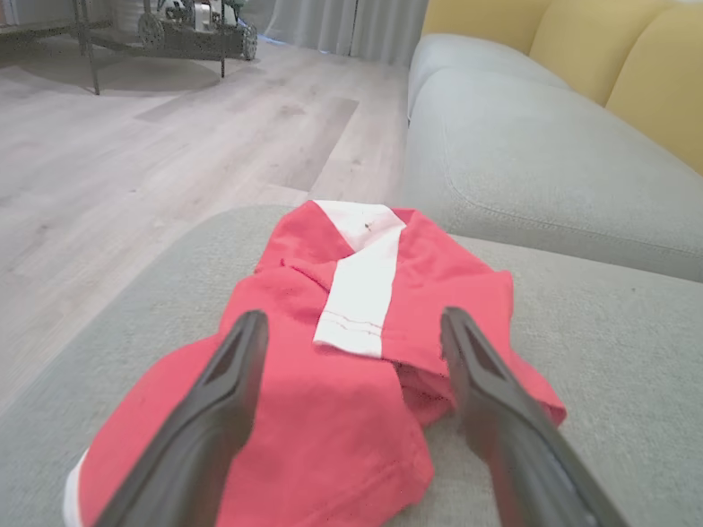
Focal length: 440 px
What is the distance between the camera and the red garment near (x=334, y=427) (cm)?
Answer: 17.5 centimeters
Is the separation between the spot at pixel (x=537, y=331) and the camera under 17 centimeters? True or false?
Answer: false
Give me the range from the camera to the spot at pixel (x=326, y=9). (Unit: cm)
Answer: 337.8 centimeters
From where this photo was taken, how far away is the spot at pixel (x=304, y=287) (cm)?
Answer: 23.5 centimeters
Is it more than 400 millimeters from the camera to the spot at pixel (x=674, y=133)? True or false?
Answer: true
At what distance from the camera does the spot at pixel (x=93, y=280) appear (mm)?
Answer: 840 millimeters
